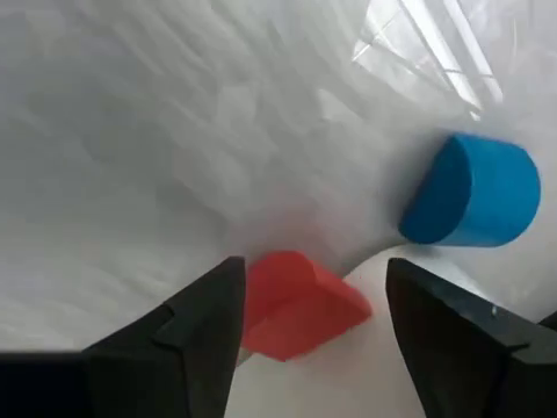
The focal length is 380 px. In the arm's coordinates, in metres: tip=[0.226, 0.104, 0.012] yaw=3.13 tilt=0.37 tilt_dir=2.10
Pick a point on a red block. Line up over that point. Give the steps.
Red block: at (297, 307)
Going straight down, the gripper lands at: (312, 255)
Gap right in the image ≈ -0.006 m
Gap up in the image ≈ -0.013 m
Image right, in the arm's axes = (cos(yaw), sin(yaw)) = (cos(3.13), sin(3.13)) = (-1.000, 0.012)
Image up, in the arm's axes = (-sin(yaw), cos(yaw)) = (-0.012, -1.000)
Move = gap right × image right + gap up × image up = -0.006 × (-1.000, 0.012) + (-0.013) × (-0.012, -1.000) = (0.006, 0.013) m
Goal = tip + move = (0.226, 0.104) + (0.006, 0.013) = (0.232, 0.117) m
Distance to move = √(0.006² + 0.013²) = 0.014 m
Lined up to begin with (within 0.02 m)? 0.014 < 0.02, so yes
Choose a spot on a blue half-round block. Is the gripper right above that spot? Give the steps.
Blue half-round block: at (471, 192)
Going straight down, the gripper lands at: (312, 255)
Gap right in the image ≈ 0.049 m
Gap up in the image ≈ 0.017 m
Image right, in the arm's axes = (cos(yaw), sin(yaw)) = (cos(3.13), sin(3.13)) = (-1.000, 0.012)
Image up, in the arm's axes = (-sin(yaw), cos(yaw)) = (-0.012, -1.000)
Move = gap right × image right + gap up × image up = 0.049 × (-1.000, 0.012) + 0.017 × (-0.012, -1.000) = (-0.049, -0.016) m
Goal = tip + move = (0.226, 0.104) + (-0.049, -0.016) = (0.177, 0.088) m
Distance to move = √((-0.049)² + (-0.016)²) = 0.052 m
Lined up (within 0.02 m)? 0.052 ≥ 0.02, so no
